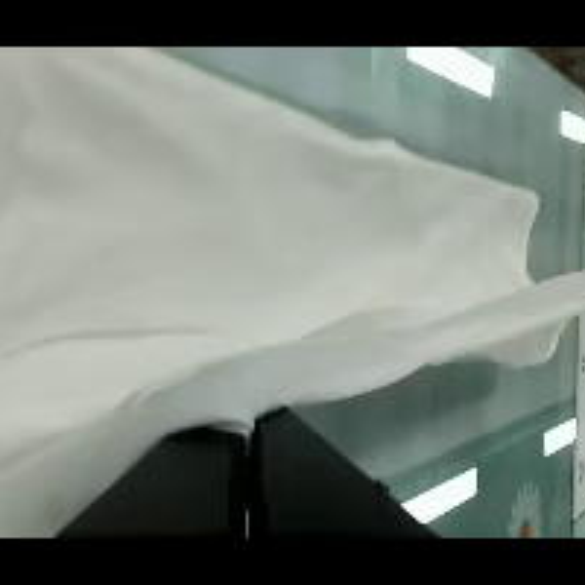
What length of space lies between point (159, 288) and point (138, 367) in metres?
0.040

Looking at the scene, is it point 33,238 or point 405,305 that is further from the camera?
point 405,305

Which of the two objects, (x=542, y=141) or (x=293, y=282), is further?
(x=542, y=141)

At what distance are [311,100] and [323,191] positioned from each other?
55 mm

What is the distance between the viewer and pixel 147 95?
0.321 m

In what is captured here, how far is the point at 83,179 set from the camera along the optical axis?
0.976 feet

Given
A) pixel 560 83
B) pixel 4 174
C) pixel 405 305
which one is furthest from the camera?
pixel 560 83

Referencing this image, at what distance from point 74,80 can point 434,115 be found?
0.339 m

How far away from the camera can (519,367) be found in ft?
2.350

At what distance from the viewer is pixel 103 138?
30.4 cm

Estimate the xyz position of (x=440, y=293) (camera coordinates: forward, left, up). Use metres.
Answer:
(0.558, -0.116, -0.001)

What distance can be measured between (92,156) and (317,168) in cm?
16.3

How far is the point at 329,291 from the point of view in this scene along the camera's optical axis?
0.445m

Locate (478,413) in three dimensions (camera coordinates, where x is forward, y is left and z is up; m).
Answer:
(0.647, -0.169, -0.111)

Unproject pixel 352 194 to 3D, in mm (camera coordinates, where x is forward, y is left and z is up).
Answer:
(459, -39, 63)

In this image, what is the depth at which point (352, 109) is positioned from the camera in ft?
1.525

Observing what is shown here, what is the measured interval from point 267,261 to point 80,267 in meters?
0.124

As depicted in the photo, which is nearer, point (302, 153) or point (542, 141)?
point (302, 153)

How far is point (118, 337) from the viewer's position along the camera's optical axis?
31.5 cm

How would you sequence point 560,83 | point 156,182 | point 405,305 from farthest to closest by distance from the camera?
point 560,83 > point 405,305 > point 156,182

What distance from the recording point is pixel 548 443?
0.813 m

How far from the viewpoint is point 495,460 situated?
68.6 centimetres

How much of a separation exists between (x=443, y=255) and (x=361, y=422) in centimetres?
16.0
